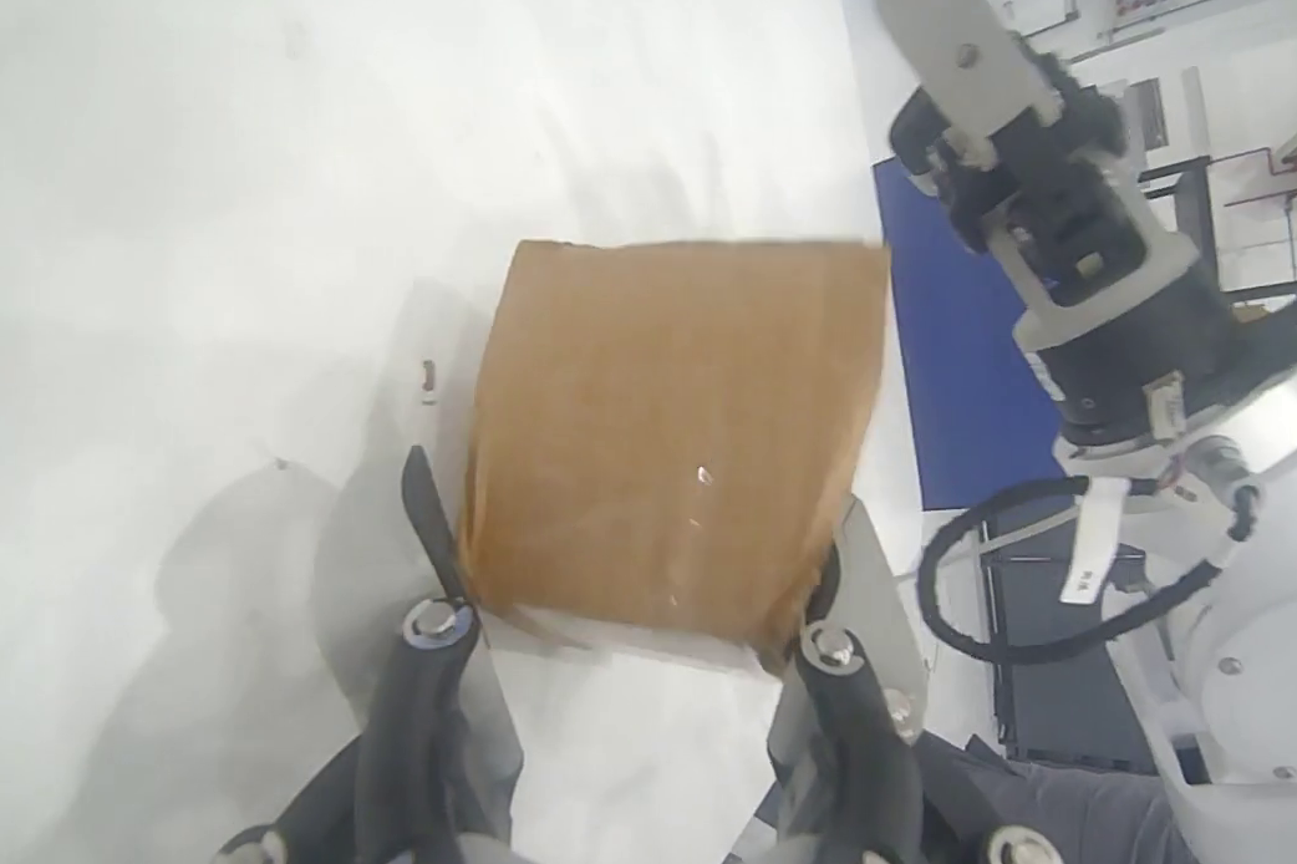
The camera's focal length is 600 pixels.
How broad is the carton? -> Roughly 7.3 cm.
